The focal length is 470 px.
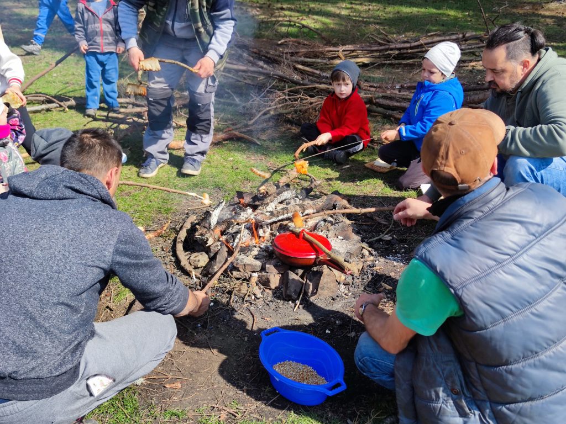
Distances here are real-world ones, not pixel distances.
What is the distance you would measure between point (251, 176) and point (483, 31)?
838 centimetres

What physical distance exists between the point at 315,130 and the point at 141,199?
2.51 meters

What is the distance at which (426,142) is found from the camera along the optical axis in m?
1.95

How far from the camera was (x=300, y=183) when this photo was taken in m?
5.25

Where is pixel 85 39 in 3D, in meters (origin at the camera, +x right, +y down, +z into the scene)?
(-3.04, -2.66, 7.23)

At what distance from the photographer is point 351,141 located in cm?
586

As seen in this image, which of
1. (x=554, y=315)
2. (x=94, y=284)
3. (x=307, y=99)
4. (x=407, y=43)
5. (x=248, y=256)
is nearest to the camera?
(x=554, y=315)

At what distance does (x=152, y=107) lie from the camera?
524 centimetres

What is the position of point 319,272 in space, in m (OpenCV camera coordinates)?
(0.28, 0.45, 3.53)

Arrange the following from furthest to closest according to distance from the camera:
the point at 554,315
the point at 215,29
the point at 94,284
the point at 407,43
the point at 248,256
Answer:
1. the point at 407,43
2. the point at 215,29
3. the point at 248,256
4. the point at 94,284
5. the point at 554,315

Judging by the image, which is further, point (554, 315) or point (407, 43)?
point (407, 43)

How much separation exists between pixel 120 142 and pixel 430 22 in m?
9.10

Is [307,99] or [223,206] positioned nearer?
[223,206]

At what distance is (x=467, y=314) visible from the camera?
5.88 ft

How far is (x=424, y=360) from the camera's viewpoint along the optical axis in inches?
82.0

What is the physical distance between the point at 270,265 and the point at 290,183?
5.67 feet

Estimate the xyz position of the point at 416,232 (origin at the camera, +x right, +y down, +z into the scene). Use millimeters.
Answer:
(1229, 186, 4320)

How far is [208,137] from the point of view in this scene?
5.46m

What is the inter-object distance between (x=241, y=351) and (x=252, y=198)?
1691mm

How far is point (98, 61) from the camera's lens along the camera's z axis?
7.20 m

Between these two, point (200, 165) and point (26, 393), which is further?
point (200, 165)

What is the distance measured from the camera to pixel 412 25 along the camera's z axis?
470 inches

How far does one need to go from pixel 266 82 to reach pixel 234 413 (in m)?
5.82
